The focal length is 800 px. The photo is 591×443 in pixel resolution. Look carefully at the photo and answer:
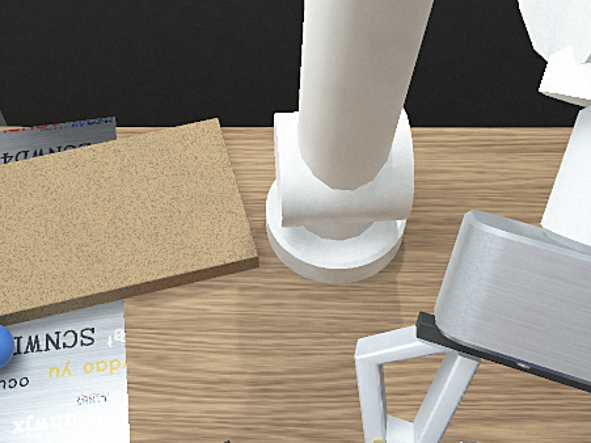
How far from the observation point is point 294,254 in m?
0.705

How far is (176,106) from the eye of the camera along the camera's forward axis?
1.264m

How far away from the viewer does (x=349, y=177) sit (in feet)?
2.025

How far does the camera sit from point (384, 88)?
0.507 metres

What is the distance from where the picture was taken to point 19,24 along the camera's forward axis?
1.112m

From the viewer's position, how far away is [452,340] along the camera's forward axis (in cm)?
27.3

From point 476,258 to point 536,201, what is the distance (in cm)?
53.9

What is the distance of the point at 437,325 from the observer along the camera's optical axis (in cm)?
27.9

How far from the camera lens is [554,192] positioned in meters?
0.277

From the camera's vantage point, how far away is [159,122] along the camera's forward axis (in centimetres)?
129.6

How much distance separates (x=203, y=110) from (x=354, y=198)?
67.7 centimetres

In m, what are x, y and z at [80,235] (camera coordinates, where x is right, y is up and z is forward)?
(-0.198, -0.013, 0.724)

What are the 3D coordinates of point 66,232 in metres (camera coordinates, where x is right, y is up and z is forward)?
(-0.212, -0.010, 0.725)

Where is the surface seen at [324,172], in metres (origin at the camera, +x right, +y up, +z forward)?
(0.022, 0.038, 0.618)
